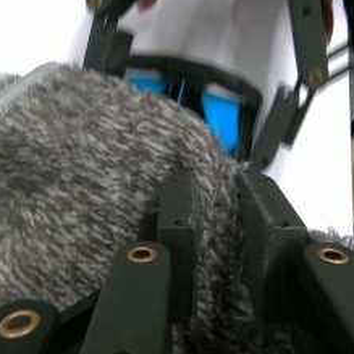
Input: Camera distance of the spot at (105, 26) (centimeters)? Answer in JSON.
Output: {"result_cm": 14.7}
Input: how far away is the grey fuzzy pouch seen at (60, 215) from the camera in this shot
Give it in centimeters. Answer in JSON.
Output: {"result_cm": 9.7}
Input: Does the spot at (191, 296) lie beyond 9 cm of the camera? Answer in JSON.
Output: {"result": false}
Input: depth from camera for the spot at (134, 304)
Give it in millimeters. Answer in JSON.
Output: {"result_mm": 55}
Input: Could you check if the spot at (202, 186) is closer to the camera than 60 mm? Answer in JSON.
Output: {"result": false}
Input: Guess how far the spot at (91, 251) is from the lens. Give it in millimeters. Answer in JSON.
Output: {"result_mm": 95}
